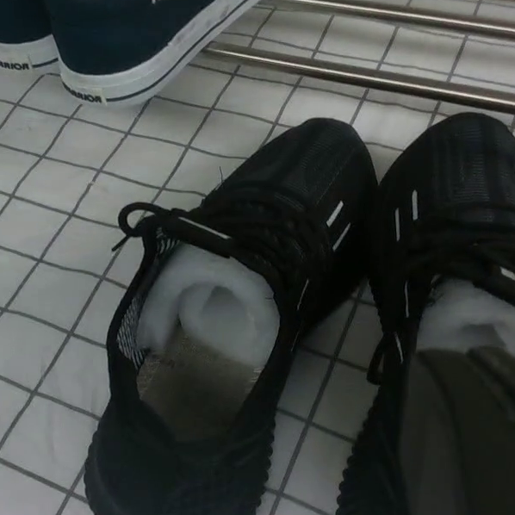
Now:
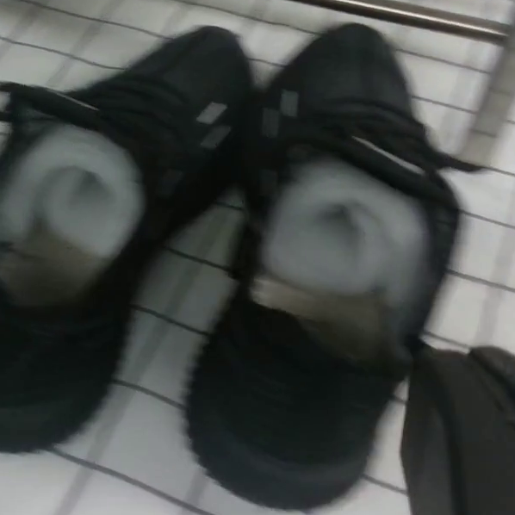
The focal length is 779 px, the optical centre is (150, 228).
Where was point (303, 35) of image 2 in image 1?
[418, 115]
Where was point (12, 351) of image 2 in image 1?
[174, 475]
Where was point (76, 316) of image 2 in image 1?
[229, 438]
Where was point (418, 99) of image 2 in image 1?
out of view
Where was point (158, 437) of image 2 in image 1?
out of view
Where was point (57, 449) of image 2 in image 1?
out of view
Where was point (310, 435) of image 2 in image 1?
out of view
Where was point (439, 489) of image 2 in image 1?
on the gripper
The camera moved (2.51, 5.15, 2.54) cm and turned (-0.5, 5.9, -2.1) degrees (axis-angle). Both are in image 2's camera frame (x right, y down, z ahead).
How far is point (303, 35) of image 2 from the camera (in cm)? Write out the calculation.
Same point in image 1: (418, 115)
Lens distortion: small
Without the rotation = (418, 115) rotated by (0.5, -5.9, 2.1) degrees = (335, 120)
Shift in y = 120 - 35 = 85 px
Pixels from centre = 120 - 228 = -108 px
Depth = (focal length * move down - pixels from centre * move ahead) / shift = (779 * 5.15 - (-108) * 2.54) / 85 = (4011.85 - (-274.32)) / 85 = 4286.17 / 85 = 50.4 cm
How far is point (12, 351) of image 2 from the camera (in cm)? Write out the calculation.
Same point in image 1: (174, 475)
Lens distortion: small
Without the rotation = (174, 475) rotated by (0.5, -5.9, 2.1) degrees = (85, 467)
Shift in y = 467 - 351 = 116 px
Pixels from centre = 467 - 228 = 239 px
Depth = (focal length * move down - pixels from centre * move ahead) / shift = (779 * 5.15 - 239 * 2.54) / 116 = (4011.85 - 607.06) / 116 = 3404.79 / 116 = 29.4 cm
